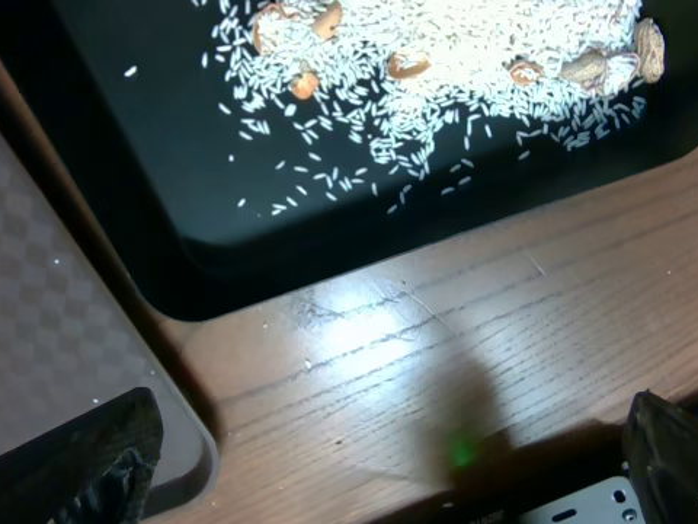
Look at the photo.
Ranking the surface at (562, 182) and the surface at (422, 449) by distance from the camera, which comes out farther? -> the surface at (422, 449)
does the camera sit more than 10 centimetres from the surface at (236, 79) -> yes
Depth comparison between the surface at (620, 352) and the surface at (365, 466): which is farther? -> the surface at (365, 466)
What's the straight distance from the surface at (236, 79) over to the surface at (620, 352)? Round it. -> 26 centimetres
18 centimetres — is the surface at (201, 401) closer than that to the camera? -> no
dist the surface at (201, 401) to the surface at (365, 466)? Round it. -> 11 centimetres
